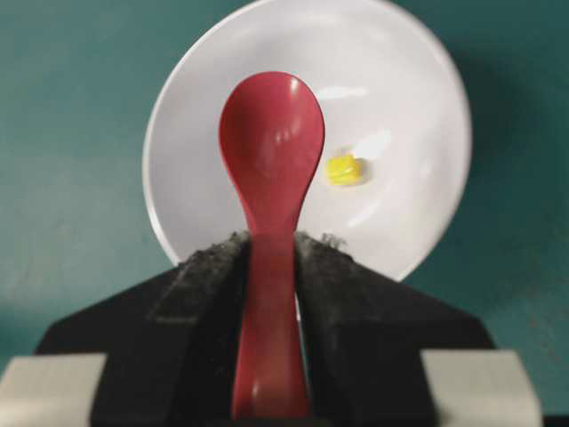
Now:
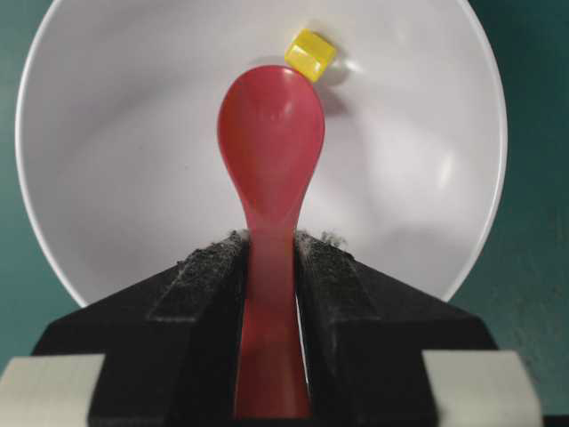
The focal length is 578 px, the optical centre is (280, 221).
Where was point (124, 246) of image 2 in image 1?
[223, 222]
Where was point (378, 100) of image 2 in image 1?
[413, 114]
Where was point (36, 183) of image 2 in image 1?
[165, 167]
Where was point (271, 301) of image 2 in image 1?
moved
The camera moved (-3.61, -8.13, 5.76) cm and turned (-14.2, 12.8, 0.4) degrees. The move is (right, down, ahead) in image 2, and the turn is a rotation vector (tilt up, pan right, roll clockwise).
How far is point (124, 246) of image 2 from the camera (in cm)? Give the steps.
Same point in image 1: (223, 222)
Lens distortion: small
Corrected for the turn = (223, 222) rotated by (14.2, -12.8, -0.4) degrees = (82, 72)
Parallax in y = 72 − 246 = -174 px
Pixels from centre = 72 − 221 = -149 px
Depth = (focal length × move down − pixels from centre × move ahead) / parallax = (578 × (-8.13) − (-149) × 5.76) / (-174) = (-4699.14 − (-858.24)) / (-174) = -3840.9 / (-174) = 22.1 cm
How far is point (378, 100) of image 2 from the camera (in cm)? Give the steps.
Same point in image 1: (413, 114)
Lens distortion: small
Corrected for the turn = (413, 114) rotated by (14.2, -12.8, -0.4) degrees = (285, -41)
Parallax in y = -41 − 100 = -141 px
Pixels from centre = -41 − 221 = -262 px
Depth = (focal length × move down − pixels from centre × move ahead) / parallax = (578 × (-8.13) − (-262) × 5.76) / (-141) = (-4699.14 − (-1509.12)) / (-141) = -3190.02 / (-141) = 22.6 cm
